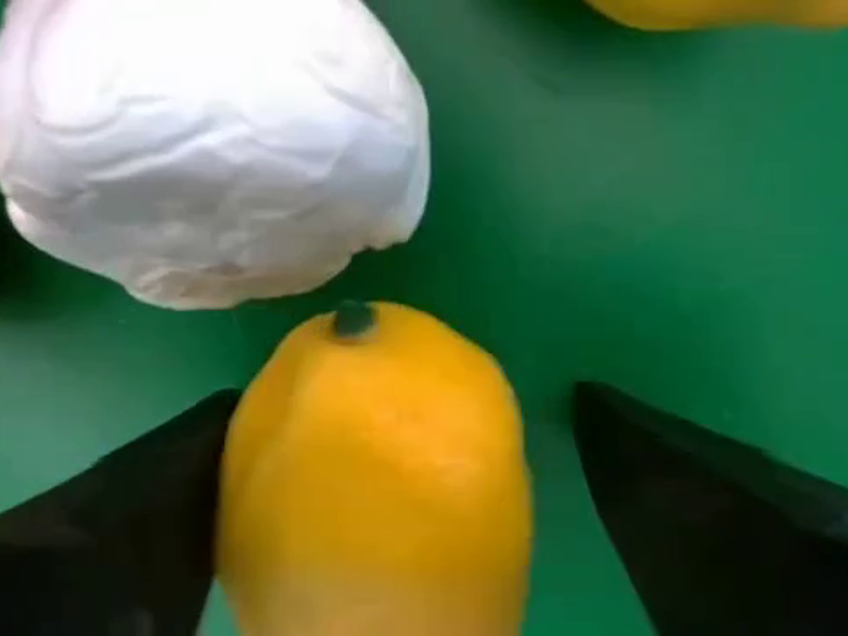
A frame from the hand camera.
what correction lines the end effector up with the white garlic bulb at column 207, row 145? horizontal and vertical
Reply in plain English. Jog 25 millimeters left and 52 millimeters up.
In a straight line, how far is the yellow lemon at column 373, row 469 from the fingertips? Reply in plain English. Distance is 42 millimeters.
